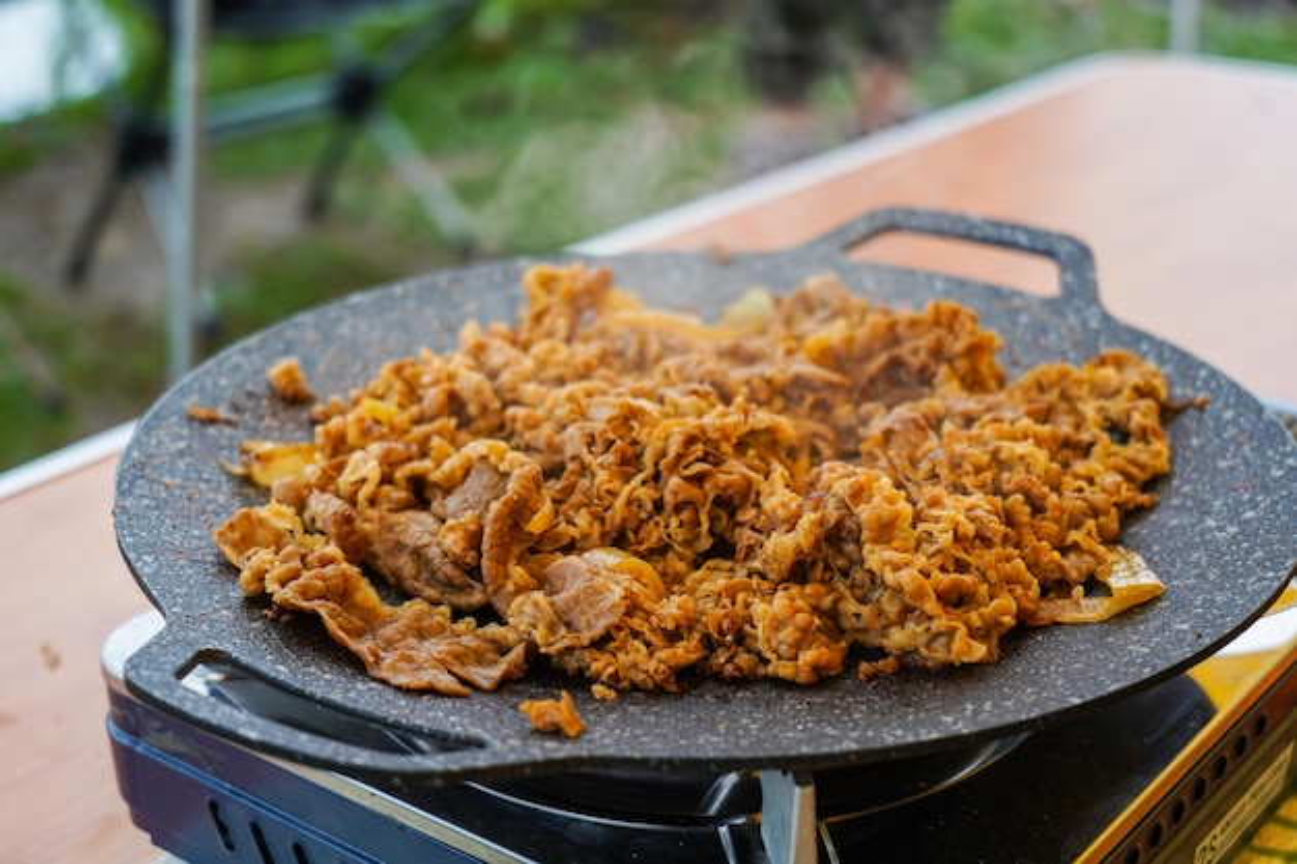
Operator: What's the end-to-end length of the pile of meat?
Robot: Roughly 26.6 cm.
